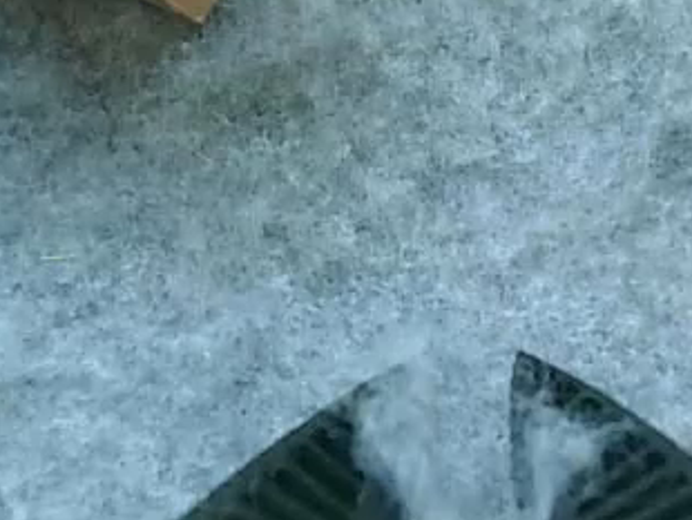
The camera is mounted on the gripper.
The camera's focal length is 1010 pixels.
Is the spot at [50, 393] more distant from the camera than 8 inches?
No.
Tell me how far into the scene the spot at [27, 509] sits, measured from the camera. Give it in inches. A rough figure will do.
6
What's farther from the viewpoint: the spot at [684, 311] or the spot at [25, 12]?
spot at [25, 12]
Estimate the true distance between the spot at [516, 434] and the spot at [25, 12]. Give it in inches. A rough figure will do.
4
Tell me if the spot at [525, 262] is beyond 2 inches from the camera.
Yes.
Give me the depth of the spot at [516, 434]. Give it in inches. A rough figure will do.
5
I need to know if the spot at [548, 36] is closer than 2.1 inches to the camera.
No.
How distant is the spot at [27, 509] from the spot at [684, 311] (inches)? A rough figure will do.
4
